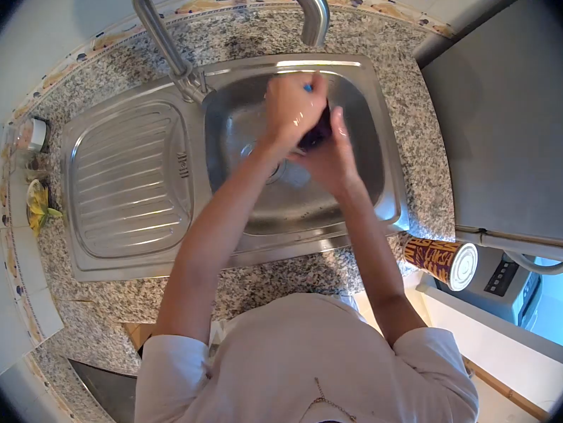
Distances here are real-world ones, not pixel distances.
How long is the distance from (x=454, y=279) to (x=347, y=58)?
525 millimetres

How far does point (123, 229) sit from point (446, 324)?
5.974ft

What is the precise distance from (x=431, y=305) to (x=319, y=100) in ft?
5.35

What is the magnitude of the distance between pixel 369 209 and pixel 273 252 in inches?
7.98

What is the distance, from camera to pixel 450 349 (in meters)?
0.18

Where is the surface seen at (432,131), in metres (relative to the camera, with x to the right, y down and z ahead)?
(0.398, -0.210, 0.442)

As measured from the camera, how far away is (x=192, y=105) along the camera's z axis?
0.39m

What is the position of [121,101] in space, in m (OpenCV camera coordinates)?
(-0.386, -0.262, 0.364)

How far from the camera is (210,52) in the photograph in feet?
1.25

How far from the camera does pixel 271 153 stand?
10.35 inches

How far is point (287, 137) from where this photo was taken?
262 mm

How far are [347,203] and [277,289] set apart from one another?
224mm

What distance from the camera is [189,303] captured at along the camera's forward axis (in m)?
0.22

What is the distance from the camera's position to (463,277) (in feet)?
0.91

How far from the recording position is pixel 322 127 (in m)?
0.29

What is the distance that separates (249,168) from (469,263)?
0.41 m

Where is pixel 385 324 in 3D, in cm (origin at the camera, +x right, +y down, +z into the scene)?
(16.3, 17.9, 28.0)

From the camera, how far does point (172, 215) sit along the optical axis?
413mm
